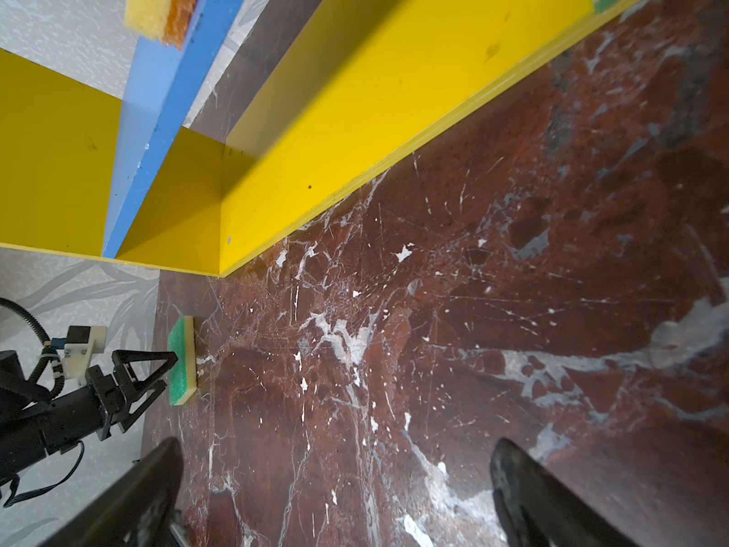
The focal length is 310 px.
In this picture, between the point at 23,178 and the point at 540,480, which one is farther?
the point at 23,178

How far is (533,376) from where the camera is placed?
0.505 feet

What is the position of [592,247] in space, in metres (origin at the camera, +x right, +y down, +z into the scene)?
(0.098, -0.010, 0.146)

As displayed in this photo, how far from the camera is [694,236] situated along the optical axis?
0.416 ft

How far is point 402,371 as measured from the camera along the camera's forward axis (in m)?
0.202

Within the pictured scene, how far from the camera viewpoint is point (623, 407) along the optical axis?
0.435 ft

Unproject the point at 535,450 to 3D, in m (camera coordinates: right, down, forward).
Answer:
(0.077, 0.076, 0.149)

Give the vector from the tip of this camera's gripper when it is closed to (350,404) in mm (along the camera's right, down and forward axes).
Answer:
(-1, 40, 135)

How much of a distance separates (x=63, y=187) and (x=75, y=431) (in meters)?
0.269

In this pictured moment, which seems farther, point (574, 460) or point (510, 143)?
point (510, 143)

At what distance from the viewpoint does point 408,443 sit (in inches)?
7.56

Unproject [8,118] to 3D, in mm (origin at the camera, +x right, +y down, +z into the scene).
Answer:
(-363, -149, 277)

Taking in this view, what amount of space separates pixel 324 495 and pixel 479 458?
0.442ft

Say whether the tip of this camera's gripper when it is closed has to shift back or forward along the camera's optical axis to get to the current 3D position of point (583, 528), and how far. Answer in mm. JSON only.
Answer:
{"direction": "back", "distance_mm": 27}

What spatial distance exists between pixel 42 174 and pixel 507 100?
0.427m

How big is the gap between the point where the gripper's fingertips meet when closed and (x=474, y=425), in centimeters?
10.4

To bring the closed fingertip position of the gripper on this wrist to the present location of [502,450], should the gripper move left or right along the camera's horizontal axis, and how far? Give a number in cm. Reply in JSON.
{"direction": "right", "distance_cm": 5.0}

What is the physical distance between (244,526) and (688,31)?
44.7cm

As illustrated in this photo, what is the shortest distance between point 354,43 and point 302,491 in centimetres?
35.3

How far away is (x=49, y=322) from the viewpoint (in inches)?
22.94

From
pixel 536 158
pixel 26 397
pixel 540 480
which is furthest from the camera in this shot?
pixel 26 397

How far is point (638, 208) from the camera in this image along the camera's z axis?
138mm

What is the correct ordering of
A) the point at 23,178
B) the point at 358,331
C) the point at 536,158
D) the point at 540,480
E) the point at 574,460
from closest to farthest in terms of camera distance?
the point at 540,480 → the point at 574,460 → the point at 536,158 → the point at 358,331 → the point at 23,178

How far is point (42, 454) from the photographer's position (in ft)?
1.012

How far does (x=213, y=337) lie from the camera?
0.420m

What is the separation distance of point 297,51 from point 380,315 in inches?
11.22

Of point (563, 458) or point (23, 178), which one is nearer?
point (563, 458)
